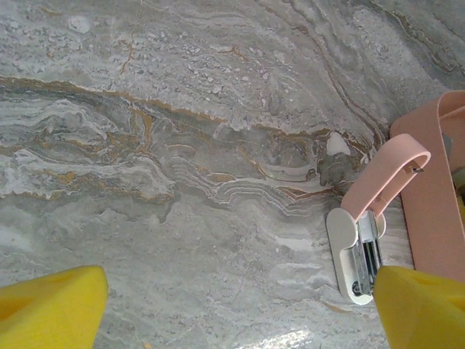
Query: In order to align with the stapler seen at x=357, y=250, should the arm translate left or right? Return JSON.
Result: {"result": "right"}
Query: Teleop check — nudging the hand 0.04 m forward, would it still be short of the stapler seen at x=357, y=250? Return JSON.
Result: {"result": true}
